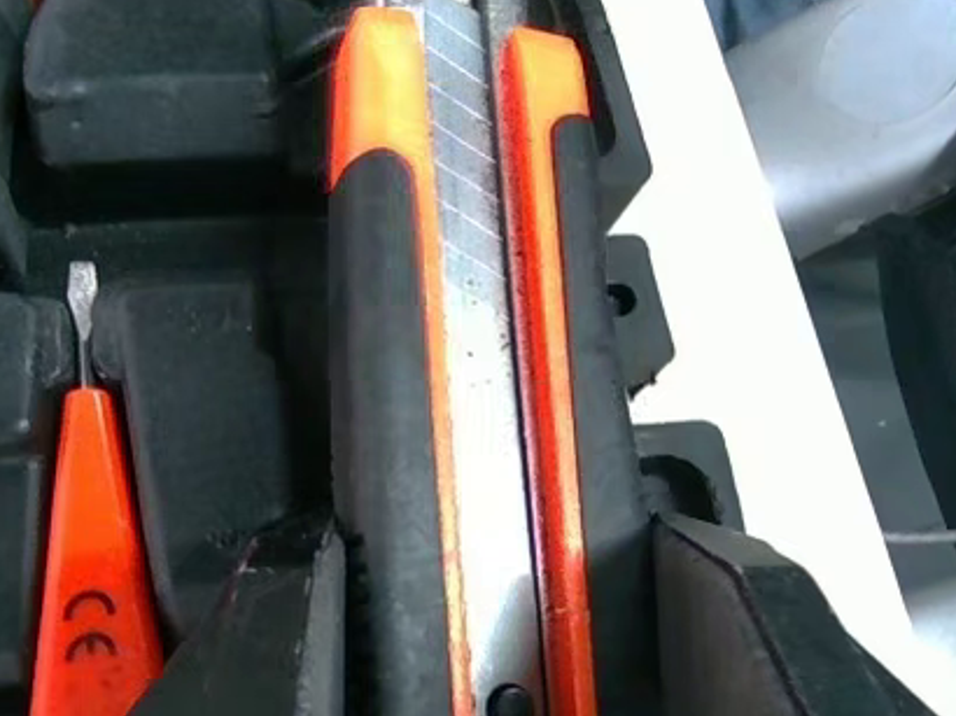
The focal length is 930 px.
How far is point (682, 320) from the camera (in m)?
0.15
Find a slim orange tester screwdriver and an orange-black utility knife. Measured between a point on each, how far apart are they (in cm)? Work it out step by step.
Slim orange tester screwdriver: at (80, 565), depth: about 10.7 cm
Orange-black utility knife: at (472, 399), depth: about 11.4 cm
Gap in the image plane: about 5.0 cm
Depth gap = 11.4 - 10.7 = 0.7 cm
Straight-line distance = sqrt(gap in the image plane^2 + depth gap^2) = sqrt(5.0^2 + 0.7^2) = 5.0 cm
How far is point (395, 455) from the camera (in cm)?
10.2
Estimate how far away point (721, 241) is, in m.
0.16
